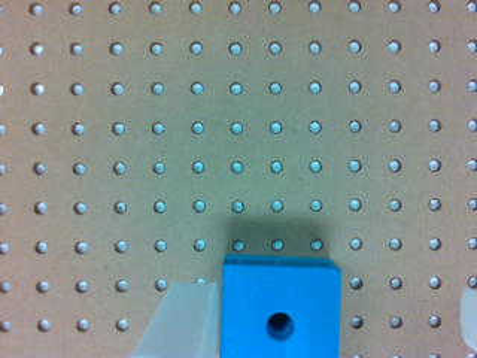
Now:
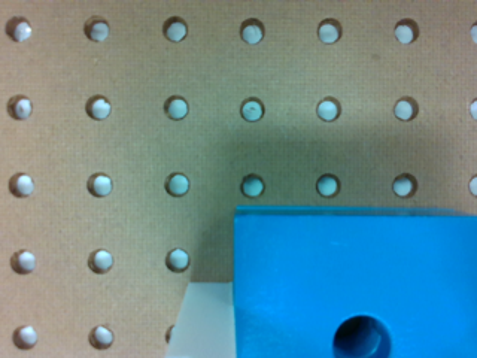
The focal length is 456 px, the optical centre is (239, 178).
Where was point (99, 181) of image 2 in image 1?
[159, 243]
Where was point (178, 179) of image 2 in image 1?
[200, 242]
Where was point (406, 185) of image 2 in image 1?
[317, 244]
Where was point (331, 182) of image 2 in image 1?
[279, 243]
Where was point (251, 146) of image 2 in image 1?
[237, 225]
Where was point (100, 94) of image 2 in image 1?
[160, 200]
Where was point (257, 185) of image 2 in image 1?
[240, 245]
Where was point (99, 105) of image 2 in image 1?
[159, 205]
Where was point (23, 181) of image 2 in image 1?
[121, 244]
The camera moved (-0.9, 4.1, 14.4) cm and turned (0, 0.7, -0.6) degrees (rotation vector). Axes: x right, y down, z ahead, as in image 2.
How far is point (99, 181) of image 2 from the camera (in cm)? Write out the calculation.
Same point in image 1: (159, 243)
Lens distortion: small
Corrected for the turn = (159, 243) rotated by (0, -0.7, 0.6) degrees = (153, 242)
Disparity in y = 242 - 181 = 61 px
Pixels from centre = 242 - 178 = 64 px
Depth = (focal length * move down - pixels from centre * move ahead) / disparity = (456 * 4.1 - 64 * 14.4) / 61 = (1869.6 - 921.6) / 61 = 948 / 61 = 15.5 cm
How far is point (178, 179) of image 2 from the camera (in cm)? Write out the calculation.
Same point in image 1: (200, 242)
Lens distortion: small
Corrected for the turn = (200, 242) rotated by (0, -0.7, 0.6) degrees = (194, 242)
Disparity in y = 242 - 179 = 63 px
Pixels from centre = 242 - 178 = 64 px
Depth = (focal length * move down - pixels from centre * move ahead) / disparity = (456 * 4.1 - 64 * 14.4) / 63 = (1869.6 - 921.6) / 63 = 948 / 63 = 15.0 cm
